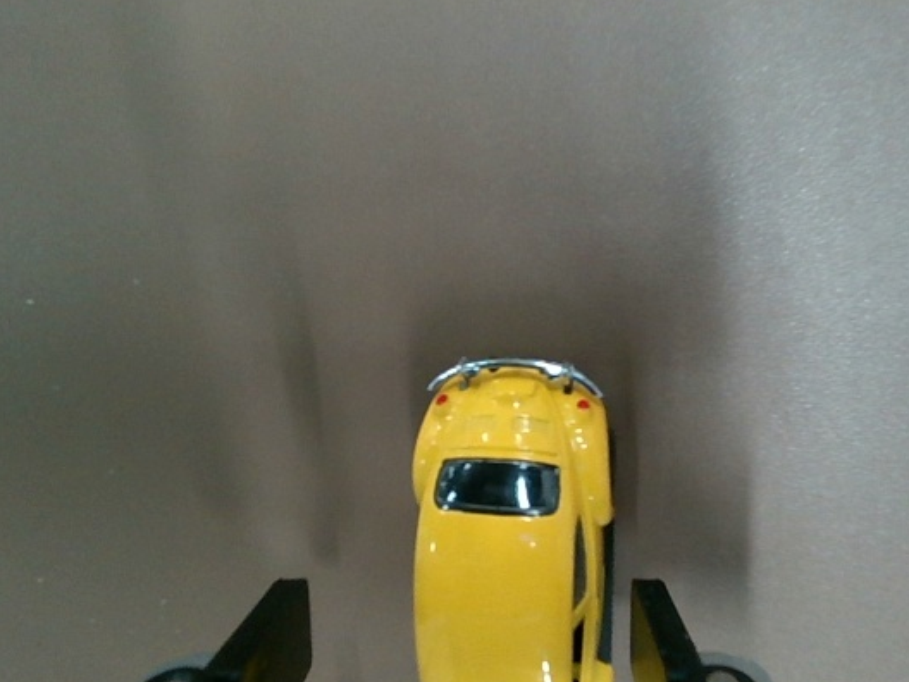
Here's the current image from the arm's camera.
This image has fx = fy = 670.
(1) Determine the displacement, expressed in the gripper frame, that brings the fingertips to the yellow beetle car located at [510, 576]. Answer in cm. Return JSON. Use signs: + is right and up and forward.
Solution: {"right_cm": 1.0, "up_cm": 1.9, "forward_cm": -2.7}
